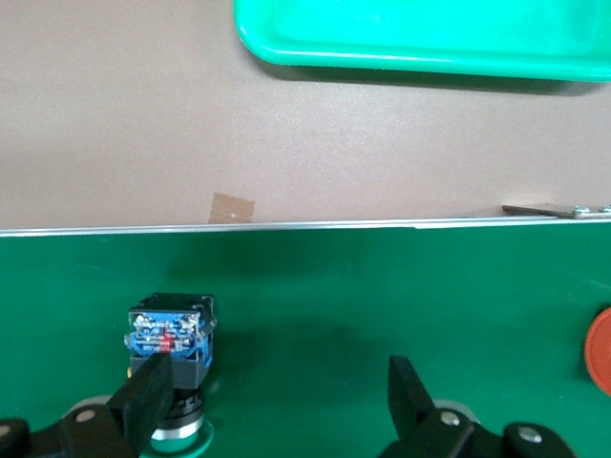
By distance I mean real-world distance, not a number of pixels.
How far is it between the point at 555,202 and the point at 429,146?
0.10 metres

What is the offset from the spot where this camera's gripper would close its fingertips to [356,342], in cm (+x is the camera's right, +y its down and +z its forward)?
(3.7, 0.0, 3.3)

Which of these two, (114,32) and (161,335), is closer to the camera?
(161,335)

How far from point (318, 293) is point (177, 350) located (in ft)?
0.24

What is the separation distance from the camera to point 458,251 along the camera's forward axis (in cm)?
19.0

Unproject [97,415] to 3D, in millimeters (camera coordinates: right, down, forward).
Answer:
(-61, 54, 106)

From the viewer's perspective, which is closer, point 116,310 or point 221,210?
point 116,310

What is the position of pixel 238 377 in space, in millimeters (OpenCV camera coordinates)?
(-38, 80, 200)

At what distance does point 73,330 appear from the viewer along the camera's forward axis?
196mm

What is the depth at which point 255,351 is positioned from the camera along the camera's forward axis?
19.8 cm

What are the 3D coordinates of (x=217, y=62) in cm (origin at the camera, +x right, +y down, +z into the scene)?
(-6.0, -11.2, 24.5)

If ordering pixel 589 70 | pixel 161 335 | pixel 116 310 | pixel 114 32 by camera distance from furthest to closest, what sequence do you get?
1. pixel 114 32
2. pixel 589 70
3. pixel 116 310
4. pixel 161 335

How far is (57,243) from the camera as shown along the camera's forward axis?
0.19 metres

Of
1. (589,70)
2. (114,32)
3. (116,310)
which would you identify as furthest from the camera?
(114,32)

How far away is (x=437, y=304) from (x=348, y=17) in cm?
18.8

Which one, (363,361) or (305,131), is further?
(305,131)

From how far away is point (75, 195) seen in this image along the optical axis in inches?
10.16

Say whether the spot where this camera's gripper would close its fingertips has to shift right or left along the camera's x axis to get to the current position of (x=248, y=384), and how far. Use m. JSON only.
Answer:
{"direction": "left", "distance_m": 0.021}

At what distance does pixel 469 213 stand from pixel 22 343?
284mm

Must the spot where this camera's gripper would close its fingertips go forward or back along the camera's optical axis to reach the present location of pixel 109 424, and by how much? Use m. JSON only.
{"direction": "back", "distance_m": 0.061}

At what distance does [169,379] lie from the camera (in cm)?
14.8

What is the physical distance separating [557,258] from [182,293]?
0.20 metres

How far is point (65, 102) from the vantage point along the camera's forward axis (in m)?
0.25

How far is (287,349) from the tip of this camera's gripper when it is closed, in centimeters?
3.4

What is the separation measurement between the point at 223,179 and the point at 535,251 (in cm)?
19.4

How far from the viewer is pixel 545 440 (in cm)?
9.3

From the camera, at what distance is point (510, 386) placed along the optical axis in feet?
0.66
